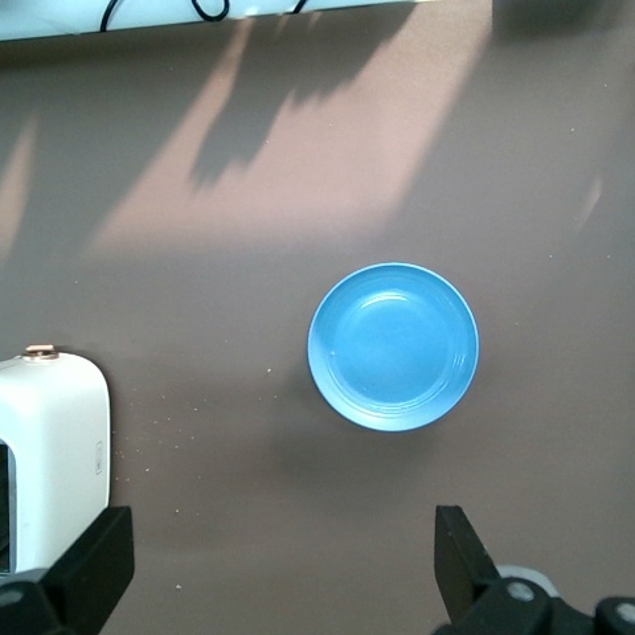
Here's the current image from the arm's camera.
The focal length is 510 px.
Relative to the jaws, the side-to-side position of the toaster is 10 inches left.
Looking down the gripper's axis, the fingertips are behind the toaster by 12 inches.
